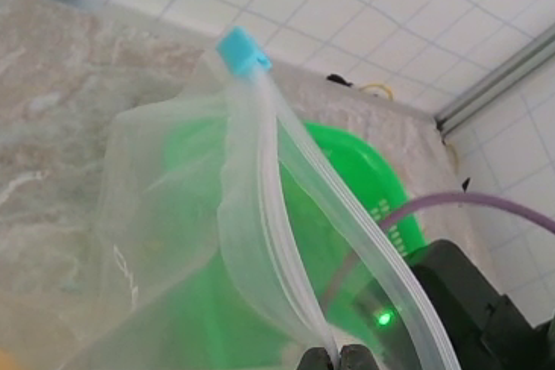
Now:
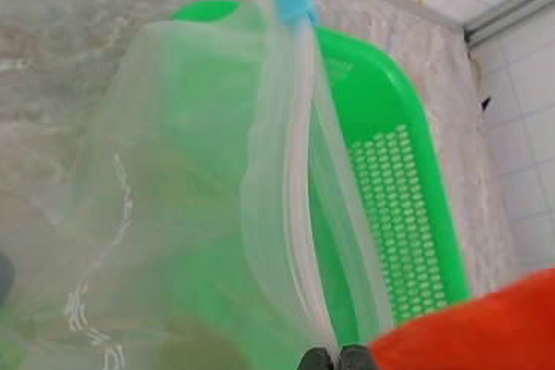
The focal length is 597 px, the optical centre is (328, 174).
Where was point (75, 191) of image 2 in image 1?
[91, 280]
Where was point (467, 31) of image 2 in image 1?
[439, 120]
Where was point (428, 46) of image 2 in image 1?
[403, 135]
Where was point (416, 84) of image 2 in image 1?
[396, 169]
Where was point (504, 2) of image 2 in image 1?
[467, 90]
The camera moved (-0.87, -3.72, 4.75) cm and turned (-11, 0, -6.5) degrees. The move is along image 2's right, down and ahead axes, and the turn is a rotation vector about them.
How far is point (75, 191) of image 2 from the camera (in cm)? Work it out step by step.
Same point in image 1: (91, 280)
Lens distortion: small
With the camera's turn undone = (91, 280) rotated by (11, 0, 6.5) degrees = (90, 137)
Disparity in y = 137 - 191 = -54 px
Pixels from centre = 137 - 174 = -37 px
Depth = (focal length * move down - pixels from centre * move ahead) / disparity = (597 * (-3.72) - (-37) * 4.75) / (-54) = (-2220.84 - (-175.75)) / (-54) = -2045.09 / (-54) = 37.9 cm
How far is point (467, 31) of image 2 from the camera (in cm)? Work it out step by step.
Same point in image 1: (439, 120)
Lens distortion: small
With the camera's turn undone = (439, 120) rotated by (11, 0, 6.5) degrees = (455, 15)
Disparity in y = 15 - 31 = -16 px
Pixels from centre = 15 - 174 = -159 px
Depth = (focal length * move down - pixels from centre * move ahead) / disparity = (597 * (-3.72) - (-159) * 4.75) / (-16) = (-2220.84 - (-755.25)) / (-16) = -1465.59 / (-16) = 91.6 cm
